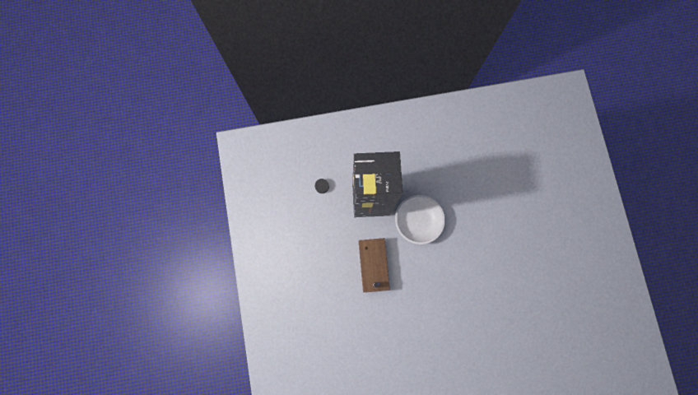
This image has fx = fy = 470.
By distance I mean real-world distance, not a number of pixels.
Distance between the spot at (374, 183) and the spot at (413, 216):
20.7 cm
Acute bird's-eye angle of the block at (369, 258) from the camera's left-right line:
85 deg
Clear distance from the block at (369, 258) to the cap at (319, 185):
9.6 cm
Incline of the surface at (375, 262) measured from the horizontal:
0 deg
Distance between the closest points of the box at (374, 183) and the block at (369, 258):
3.7 cm
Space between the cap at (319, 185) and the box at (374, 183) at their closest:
3.8 cm
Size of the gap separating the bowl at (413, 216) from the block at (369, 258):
2.4 cm
